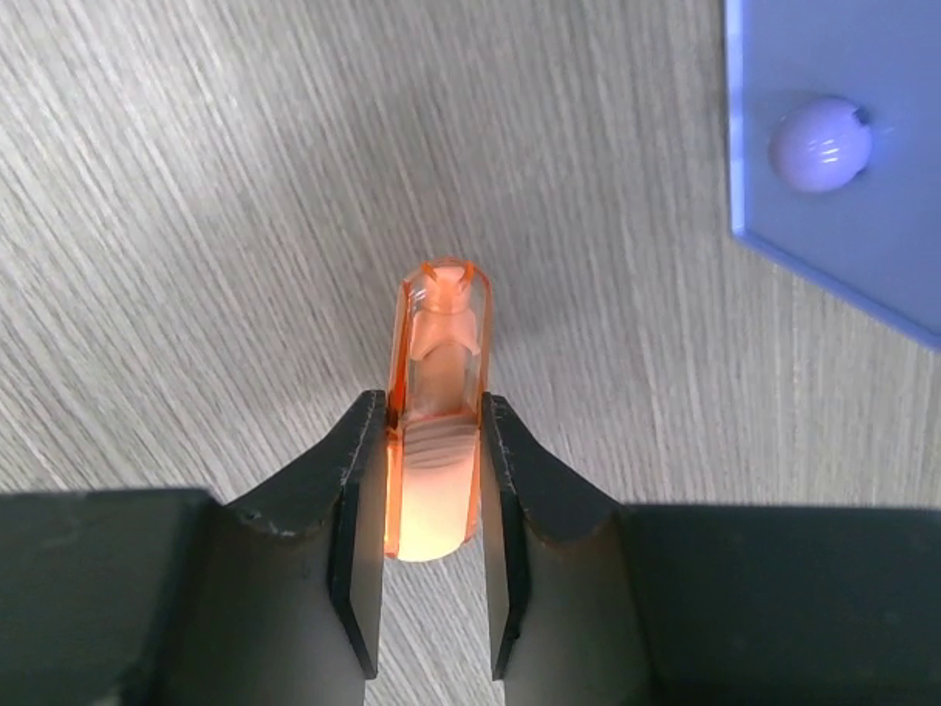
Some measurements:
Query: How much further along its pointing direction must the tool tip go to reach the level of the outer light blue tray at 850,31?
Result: Approx. 3.9 cm.
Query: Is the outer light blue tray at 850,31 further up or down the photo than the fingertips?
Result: Up.
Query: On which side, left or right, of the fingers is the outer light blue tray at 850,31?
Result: Right.
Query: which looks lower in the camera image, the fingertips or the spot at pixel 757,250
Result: The fingertips.
